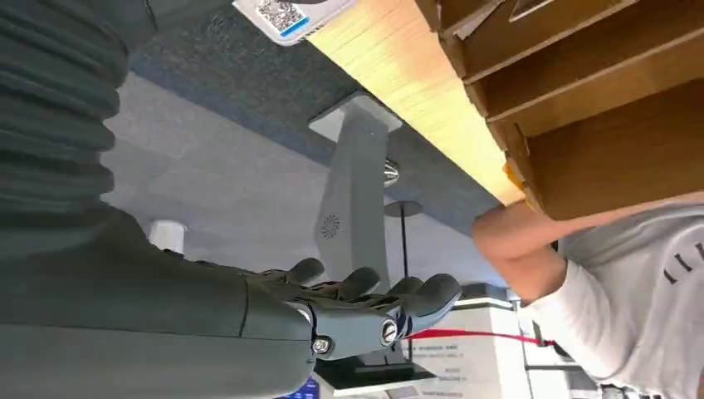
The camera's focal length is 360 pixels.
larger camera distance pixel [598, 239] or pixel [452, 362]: pixel [452, 362]
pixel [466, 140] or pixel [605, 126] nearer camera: pixel [605, 126]
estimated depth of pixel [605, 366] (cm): 59.1
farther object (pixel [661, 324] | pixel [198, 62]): pixel [198, 62]
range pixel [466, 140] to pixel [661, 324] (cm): 50.9
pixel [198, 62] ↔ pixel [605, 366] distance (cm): 139.1
